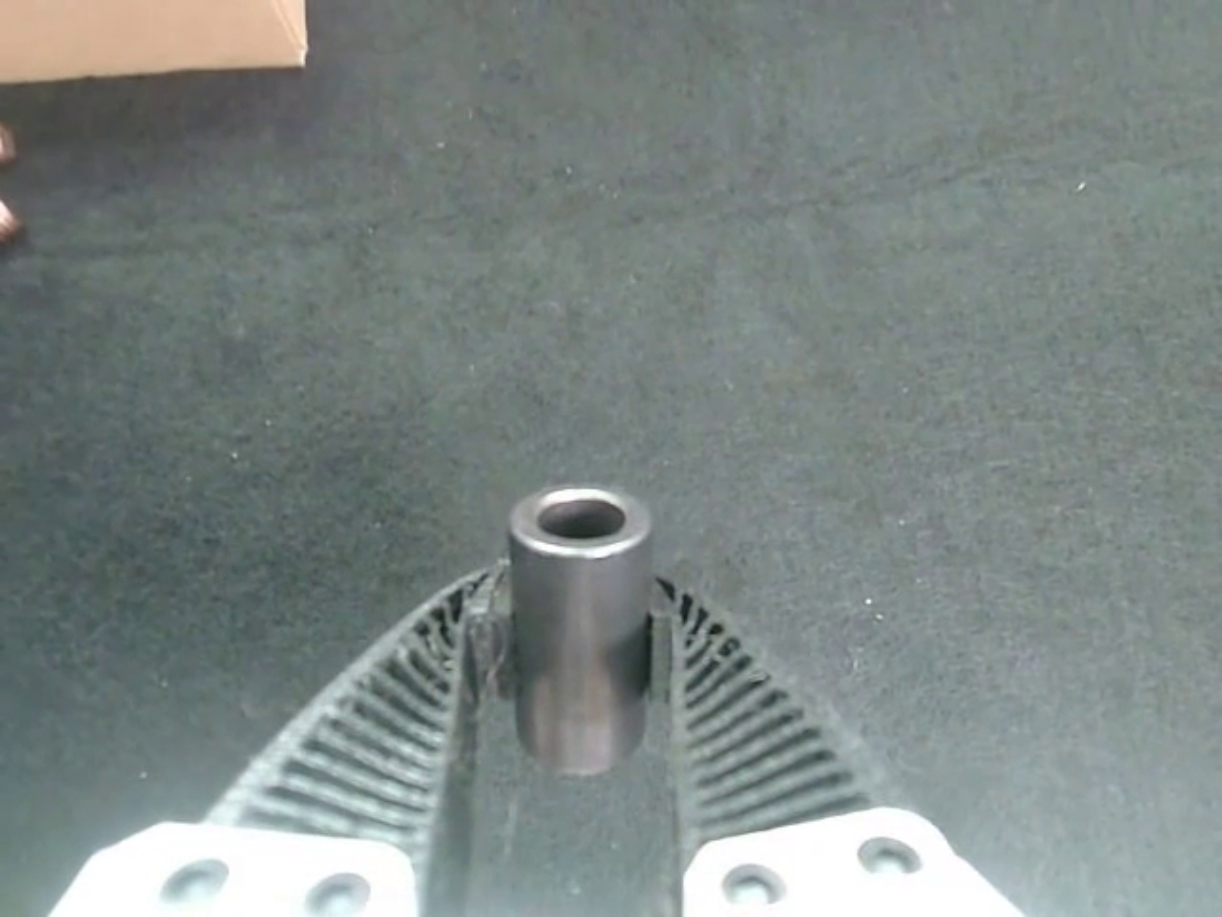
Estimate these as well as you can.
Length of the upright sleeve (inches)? 1.6 inches
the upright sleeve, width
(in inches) 0.8 inches
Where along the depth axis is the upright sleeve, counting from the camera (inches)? 4.6 inches
